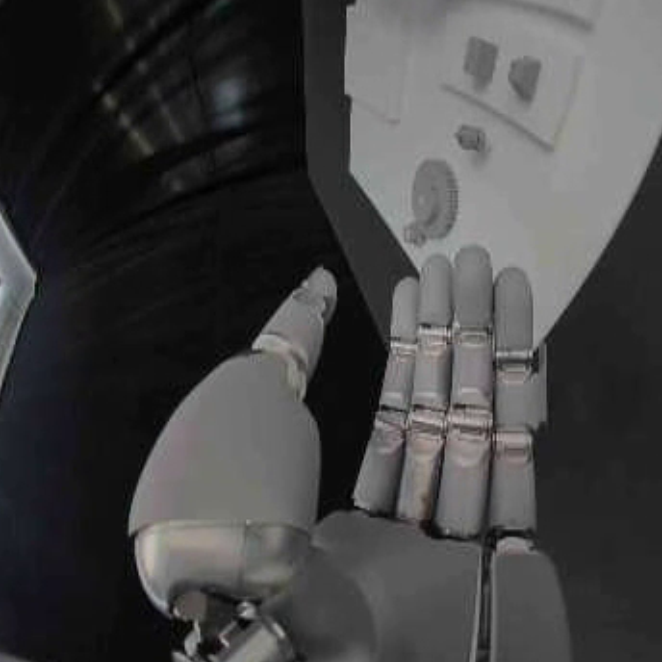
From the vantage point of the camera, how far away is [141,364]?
781mm

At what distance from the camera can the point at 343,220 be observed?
20.80 inches

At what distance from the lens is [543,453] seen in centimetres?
16.4

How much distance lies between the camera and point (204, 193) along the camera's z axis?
1.289m

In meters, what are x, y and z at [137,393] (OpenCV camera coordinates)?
(-0.644, 0.149, 0.722)

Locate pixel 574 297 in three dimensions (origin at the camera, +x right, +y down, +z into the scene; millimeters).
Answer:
(153, -22, 121)

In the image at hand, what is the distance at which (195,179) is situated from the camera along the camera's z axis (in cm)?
122.2

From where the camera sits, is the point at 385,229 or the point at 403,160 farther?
the point at 385,229

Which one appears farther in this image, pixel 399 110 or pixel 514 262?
pixel 399 110

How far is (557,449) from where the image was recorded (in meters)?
0.150

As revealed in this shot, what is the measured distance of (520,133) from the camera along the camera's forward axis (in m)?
0.125

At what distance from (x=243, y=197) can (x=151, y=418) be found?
3.096 ft

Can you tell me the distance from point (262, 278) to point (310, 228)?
0.290m

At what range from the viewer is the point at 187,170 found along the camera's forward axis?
1.176 m

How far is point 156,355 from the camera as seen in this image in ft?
2.614

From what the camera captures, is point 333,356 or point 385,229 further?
point 333,356

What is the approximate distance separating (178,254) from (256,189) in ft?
1.581

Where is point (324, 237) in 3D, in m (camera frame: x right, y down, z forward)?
(-0.029, -0.306, 1.053)

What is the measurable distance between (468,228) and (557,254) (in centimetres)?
8.5

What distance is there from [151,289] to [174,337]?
291 mm

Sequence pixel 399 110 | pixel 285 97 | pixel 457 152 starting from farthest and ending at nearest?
pixel 285 97 > pixel 399 110 > pixel 457 152

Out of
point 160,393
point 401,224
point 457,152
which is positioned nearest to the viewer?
point 457,152

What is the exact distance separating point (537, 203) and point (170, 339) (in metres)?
0.986
